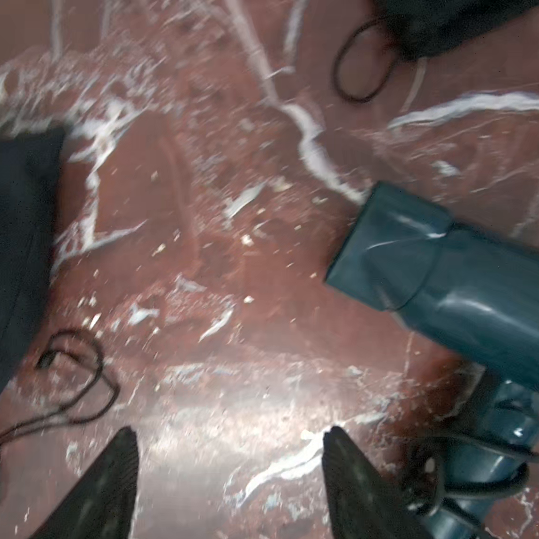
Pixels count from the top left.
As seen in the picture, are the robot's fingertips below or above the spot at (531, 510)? above
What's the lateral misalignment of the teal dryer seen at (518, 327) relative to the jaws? 137 millimeters to the right
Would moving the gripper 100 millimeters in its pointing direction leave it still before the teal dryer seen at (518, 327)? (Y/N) N
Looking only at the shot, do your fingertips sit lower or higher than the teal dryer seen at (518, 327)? lower
